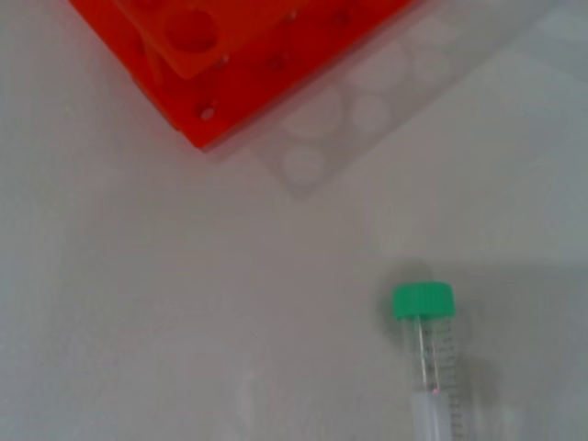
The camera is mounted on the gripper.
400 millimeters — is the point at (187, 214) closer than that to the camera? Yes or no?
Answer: yes
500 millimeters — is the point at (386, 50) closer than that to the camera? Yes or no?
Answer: yes
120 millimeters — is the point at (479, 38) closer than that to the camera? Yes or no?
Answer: no
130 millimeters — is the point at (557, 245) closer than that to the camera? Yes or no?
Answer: no
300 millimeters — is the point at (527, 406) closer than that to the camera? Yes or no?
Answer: yes
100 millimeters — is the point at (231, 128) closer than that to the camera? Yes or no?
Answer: no
